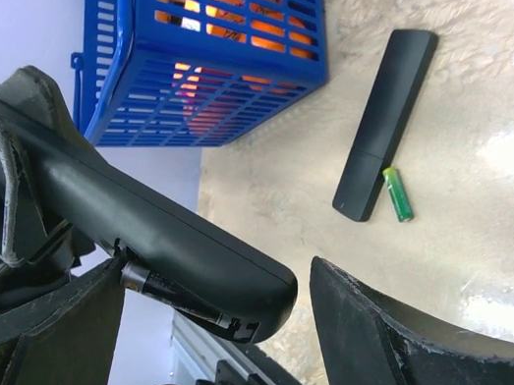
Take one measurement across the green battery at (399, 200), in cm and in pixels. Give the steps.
Actual size ≈ 4.3 cm
Endpoints: (388, 167), (407, 220)
Apparent size = √((407 − 388)² + (220 − 167)²) = 56 px
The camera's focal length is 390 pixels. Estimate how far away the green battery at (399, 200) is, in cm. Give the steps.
Distance = focal length × actual size / apparent size = 390 × 4.3 / 56 = 29.9 cm
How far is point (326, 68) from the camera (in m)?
0.370
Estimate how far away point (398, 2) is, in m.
0.304
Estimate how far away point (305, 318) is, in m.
0.395
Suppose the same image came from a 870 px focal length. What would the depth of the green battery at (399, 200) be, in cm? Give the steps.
Distance = focal length × actual size / apparent size = 870 × 4.3 / 56 = 66.8 cm
